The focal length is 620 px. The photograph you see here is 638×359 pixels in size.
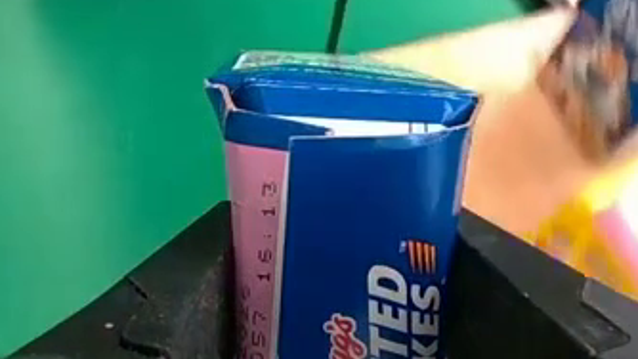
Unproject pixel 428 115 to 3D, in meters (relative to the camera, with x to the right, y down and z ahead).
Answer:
(0.015, -0.009, 0.085)

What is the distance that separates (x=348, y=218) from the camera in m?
0.084

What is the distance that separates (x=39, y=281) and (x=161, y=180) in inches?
3.82

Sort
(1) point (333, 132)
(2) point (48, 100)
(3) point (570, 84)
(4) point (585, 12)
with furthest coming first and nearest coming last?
(2) point (48, 100)
(3) point (570, 84)
(4) point (585, 12)
(1) point (333, 132)

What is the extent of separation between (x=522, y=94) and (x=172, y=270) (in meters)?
0.379

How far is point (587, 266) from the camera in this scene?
0.833ft

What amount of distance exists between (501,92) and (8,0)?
381 millimetres

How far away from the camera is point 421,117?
8.5 cm

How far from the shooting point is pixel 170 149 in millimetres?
422

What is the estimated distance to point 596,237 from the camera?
0.243 meters

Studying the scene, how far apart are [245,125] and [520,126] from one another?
0.351 metres

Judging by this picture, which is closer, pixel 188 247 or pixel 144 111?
pixel 188 247

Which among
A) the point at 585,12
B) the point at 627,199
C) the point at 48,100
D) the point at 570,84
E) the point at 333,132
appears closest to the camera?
the point at 333,132

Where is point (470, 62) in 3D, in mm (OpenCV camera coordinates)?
(104, -81, 424)

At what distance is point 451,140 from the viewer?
8.5 cm

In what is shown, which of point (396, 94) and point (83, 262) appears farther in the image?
point (83, 262)

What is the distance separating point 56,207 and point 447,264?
0.358m

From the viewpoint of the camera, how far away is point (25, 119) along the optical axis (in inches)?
16.60

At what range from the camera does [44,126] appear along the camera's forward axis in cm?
42.0

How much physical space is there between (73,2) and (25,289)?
23.2cm

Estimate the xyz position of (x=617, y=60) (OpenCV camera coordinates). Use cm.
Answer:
(16.6, -6.7, 34.6)

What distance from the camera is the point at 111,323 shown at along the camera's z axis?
6.3cm

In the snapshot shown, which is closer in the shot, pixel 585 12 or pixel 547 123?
pixel 585 12
